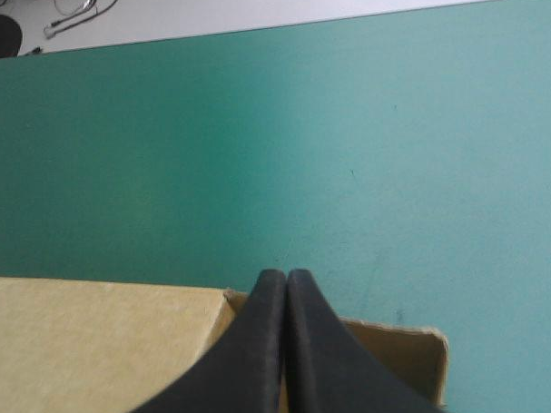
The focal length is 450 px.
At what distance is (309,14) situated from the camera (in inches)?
22.53

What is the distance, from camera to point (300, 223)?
442mm

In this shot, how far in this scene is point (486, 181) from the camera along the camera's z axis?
0.417 m

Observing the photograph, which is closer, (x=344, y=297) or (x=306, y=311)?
(x=306, y=311)

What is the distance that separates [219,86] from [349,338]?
19.41 inches

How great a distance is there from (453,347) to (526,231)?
12.0cm

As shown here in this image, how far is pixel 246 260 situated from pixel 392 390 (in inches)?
14.72

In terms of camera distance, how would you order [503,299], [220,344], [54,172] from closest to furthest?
[220,344]
[503,299]
[54,172]

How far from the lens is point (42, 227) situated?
513 mm

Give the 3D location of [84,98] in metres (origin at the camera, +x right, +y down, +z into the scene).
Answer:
(-0.248, -0.141, 0.584)

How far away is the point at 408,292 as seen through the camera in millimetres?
392

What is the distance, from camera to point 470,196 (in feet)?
1.360

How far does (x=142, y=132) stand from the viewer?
21.23 inches

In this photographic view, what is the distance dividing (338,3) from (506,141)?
28.1 cm

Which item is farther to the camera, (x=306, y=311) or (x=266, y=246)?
(x=266, y=246)

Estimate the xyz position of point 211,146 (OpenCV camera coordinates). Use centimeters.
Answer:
(-7.3, -6.8, 50.7)

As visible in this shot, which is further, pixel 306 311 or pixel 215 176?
pixel 215 176

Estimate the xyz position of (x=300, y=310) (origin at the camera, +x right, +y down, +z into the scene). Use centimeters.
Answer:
(0.5, 2.2, 9.6)

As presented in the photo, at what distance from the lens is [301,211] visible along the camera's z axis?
1.466ft

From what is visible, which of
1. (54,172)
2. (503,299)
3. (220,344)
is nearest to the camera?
(220,344)

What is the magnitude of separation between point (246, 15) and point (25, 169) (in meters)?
0.341

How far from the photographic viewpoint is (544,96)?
440 millimetres

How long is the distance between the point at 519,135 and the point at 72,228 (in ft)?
1.554
